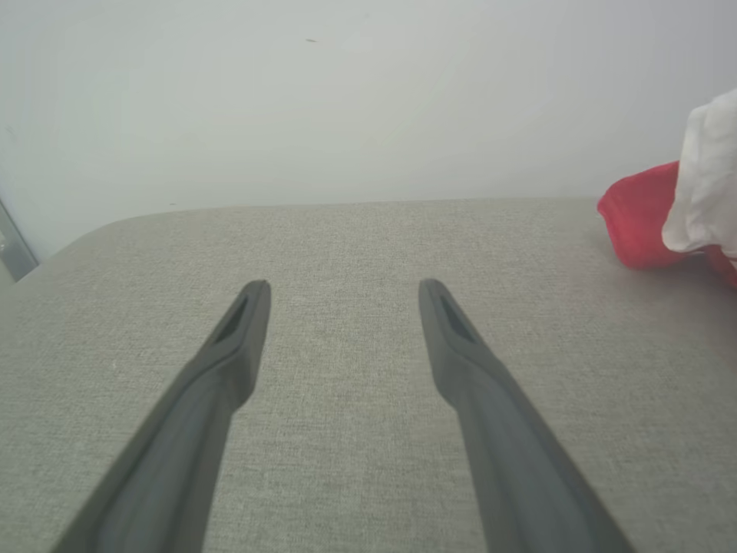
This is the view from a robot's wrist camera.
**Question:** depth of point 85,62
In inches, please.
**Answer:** Looks like 19.8 in.

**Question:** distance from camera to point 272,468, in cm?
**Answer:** That's 18.3 cm.

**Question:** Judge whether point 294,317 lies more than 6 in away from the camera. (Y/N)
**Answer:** Y

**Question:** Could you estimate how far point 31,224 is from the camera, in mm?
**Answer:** Around 670 mm.

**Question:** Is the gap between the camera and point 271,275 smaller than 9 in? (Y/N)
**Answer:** N

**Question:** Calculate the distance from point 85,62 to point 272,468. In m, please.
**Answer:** 0.627 m or so.

